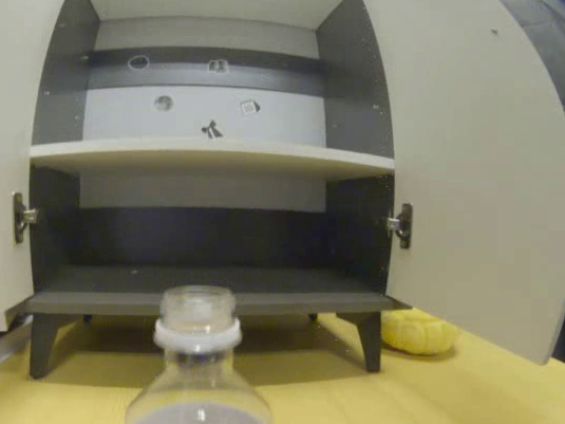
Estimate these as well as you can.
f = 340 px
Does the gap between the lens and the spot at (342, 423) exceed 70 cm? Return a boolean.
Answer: False
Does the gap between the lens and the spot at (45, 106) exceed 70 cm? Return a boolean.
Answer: False
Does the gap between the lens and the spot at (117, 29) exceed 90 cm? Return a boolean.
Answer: False
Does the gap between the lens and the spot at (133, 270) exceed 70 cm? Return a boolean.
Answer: False
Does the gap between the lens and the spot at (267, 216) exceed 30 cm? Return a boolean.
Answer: True
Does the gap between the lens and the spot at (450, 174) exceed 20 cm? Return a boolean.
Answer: True
